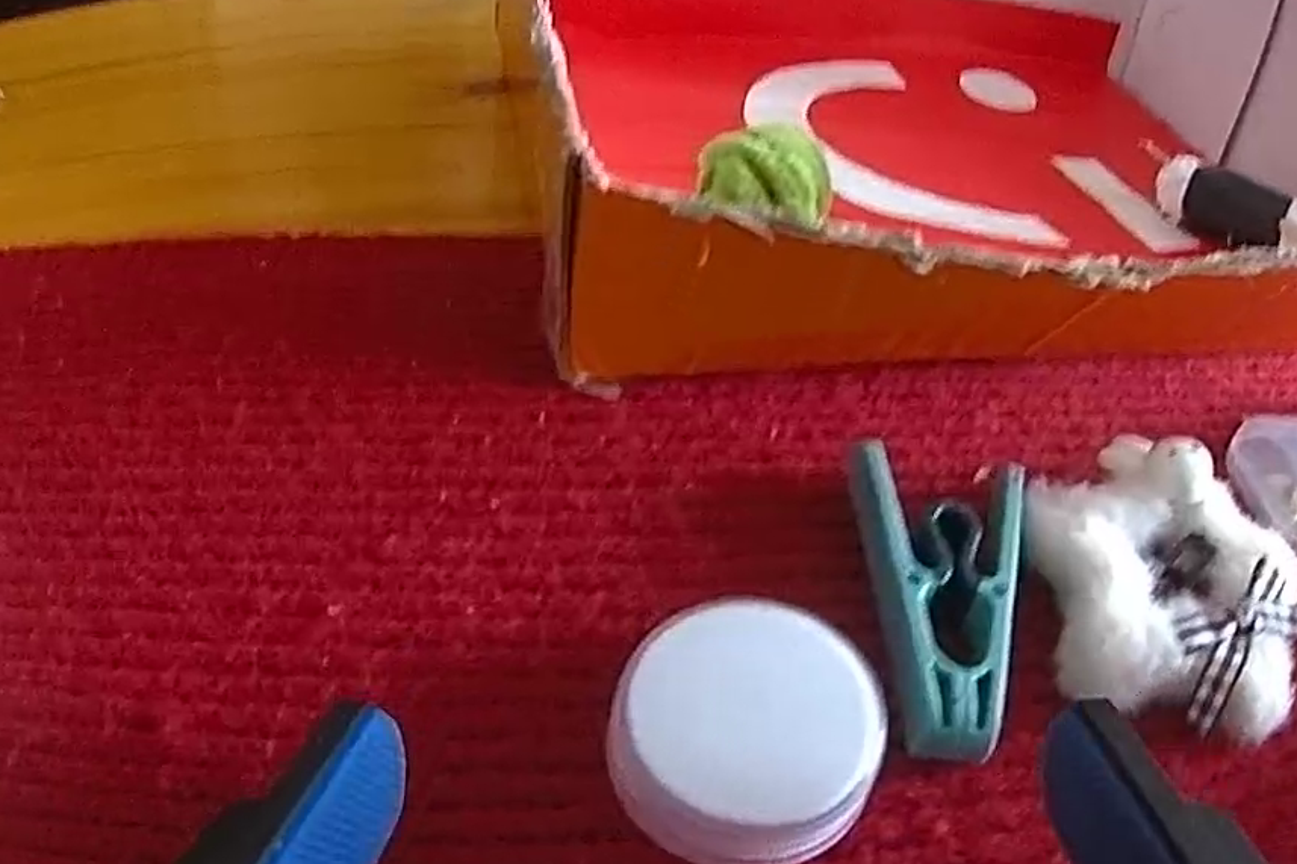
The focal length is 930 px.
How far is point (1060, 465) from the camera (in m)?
0.186
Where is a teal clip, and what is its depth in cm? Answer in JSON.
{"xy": [942, 610], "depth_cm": 14.7}
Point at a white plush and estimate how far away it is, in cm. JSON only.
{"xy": [1093, 542], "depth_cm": 15.4}
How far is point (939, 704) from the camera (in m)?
0.130
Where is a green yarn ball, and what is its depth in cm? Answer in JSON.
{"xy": [774, 165], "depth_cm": 18.9}
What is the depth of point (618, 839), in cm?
12.1
